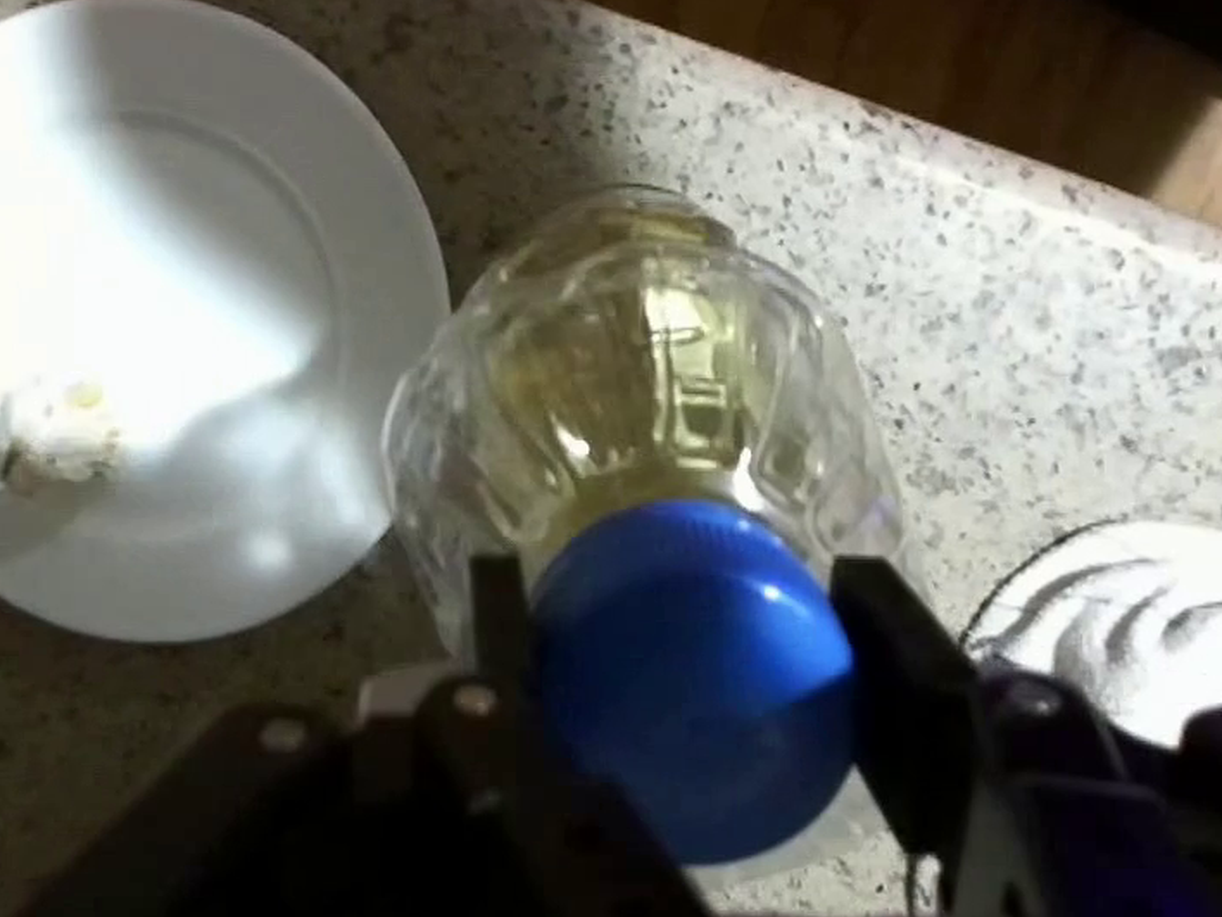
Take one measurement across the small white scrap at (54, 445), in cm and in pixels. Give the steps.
True size ≈ 3.7 cm
Edge pixels: (40, 380), (63, 482)
Apparent size = √((63 − 40)² + (482 − 380)²) = 105 px
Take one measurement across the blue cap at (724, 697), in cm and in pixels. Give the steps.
True size ≈ 4.4 cm
Edge pixels: (570, 543), (829, 802)
Apparent size = √((829 − 570)² + (802 − 543)²) = 366 px
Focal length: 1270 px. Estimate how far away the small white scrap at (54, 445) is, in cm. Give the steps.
Depth = focal length × true size / apparent size = 1270 × 3.7 / 105 = 44.8 cm
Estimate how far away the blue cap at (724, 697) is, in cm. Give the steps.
Depth = focal length × true size / apparent size = 1270 × 4.4 / 366 = 15.3 cm
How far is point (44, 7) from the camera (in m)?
0.42
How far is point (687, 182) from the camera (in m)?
0.42
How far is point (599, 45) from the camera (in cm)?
41.4
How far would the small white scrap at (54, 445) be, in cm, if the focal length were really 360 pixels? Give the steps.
Depth = focal length × true size / apparent size = 360 × 3.7 / 105 = 12.7 cm
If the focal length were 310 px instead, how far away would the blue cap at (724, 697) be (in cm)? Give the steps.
Depth = focal length × true size / apparent size = 310 × 4.4 / 366 = 3.7 cm
